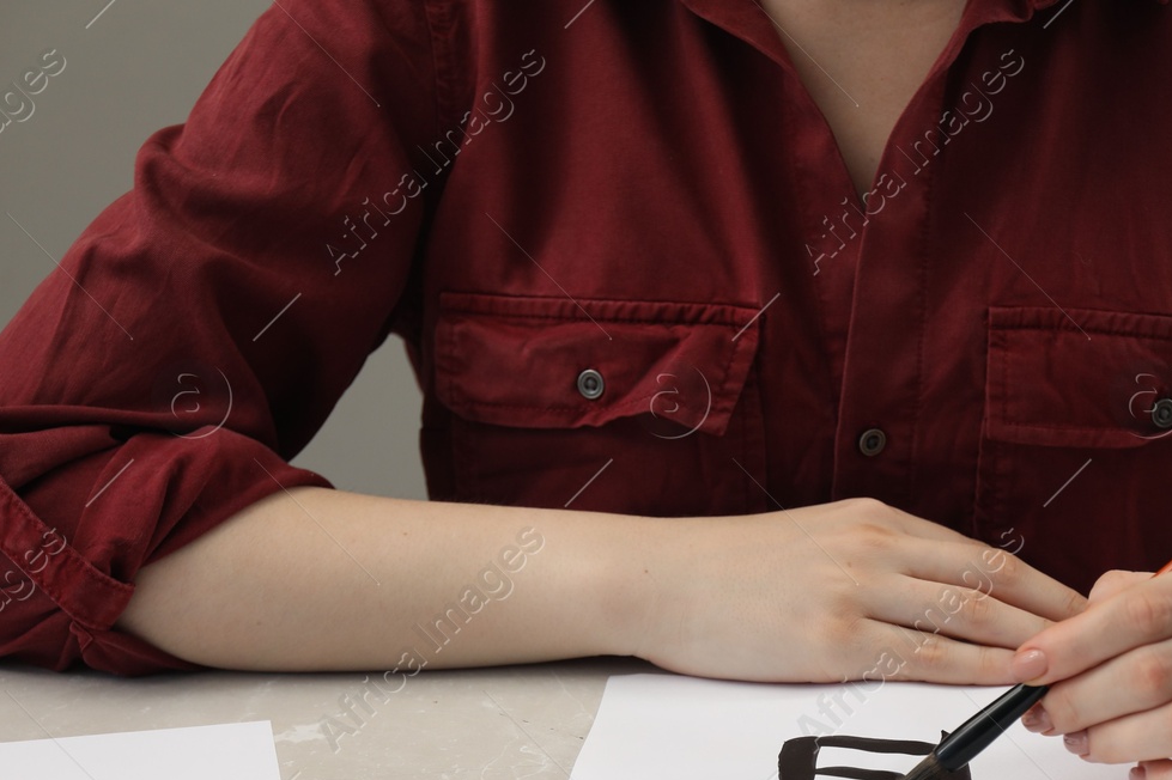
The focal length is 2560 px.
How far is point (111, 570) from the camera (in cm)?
89.4
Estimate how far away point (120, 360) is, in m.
0.929
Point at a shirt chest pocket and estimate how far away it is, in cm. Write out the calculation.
Location: (599, 402)
Edge pixels: (433, 383), (759, 421)
Apparent span = √((759 − 433)² + (421 − 383)²) = 328 px
Real span ≈ 13.1 cm
Distance = focal length × real span ÷ apparent span = 2560 × 13.1 ÷ 328 = 102.2 cm
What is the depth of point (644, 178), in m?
0.999
